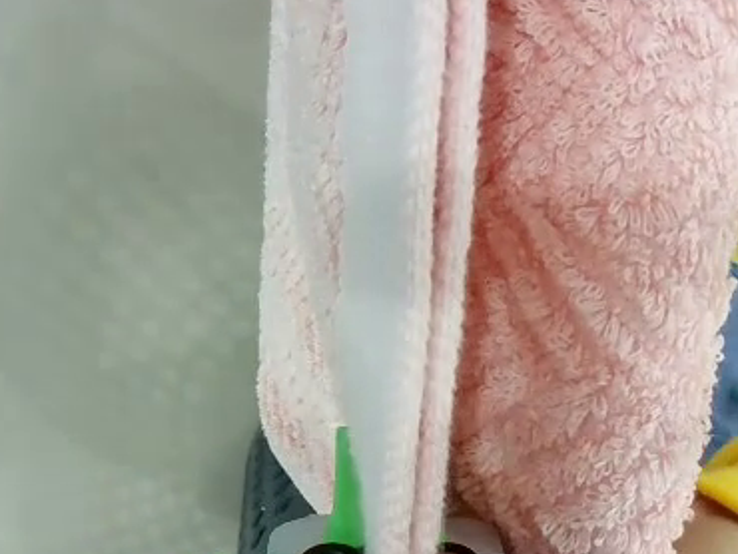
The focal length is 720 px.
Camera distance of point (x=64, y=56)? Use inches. Maybe 17in.
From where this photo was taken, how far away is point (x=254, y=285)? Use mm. Close to 491mm.
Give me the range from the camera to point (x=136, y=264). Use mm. It's about 469mm away.
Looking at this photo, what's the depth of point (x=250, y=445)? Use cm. About 51cm from the camera.
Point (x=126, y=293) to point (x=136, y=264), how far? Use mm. Around 22mm.
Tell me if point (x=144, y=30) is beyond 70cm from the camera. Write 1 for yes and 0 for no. 0
